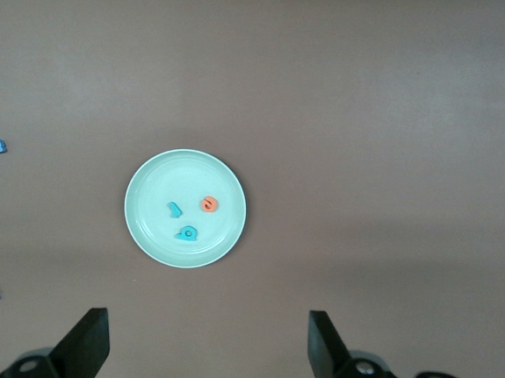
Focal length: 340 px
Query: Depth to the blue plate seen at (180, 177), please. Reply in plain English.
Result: The distance between the lens and the blue plate seen at (180, 177) is 56.8 centimetres.
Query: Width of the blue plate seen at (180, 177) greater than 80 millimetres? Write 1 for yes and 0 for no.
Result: 1
